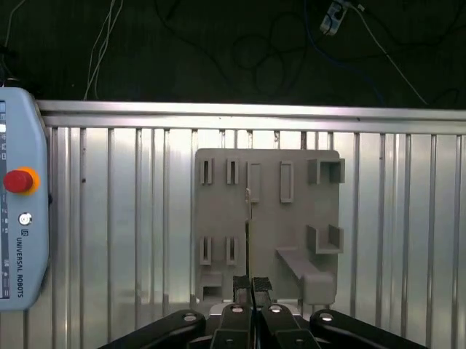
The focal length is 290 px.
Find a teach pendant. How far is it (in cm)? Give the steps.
Position in the image: (22, 241)
Edge pixels: (24, 90), (24, 310)
Apparent size = 310 − 90 = 220 px
Physical size ≈ 29.0 cm
Distance from the camera = focal length × physical size ÷ apparent size = 290 × 29.0 ÷ 220 = 38.2 cm
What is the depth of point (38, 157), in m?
0.376
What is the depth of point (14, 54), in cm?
121.0
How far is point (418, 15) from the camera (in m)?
1.281
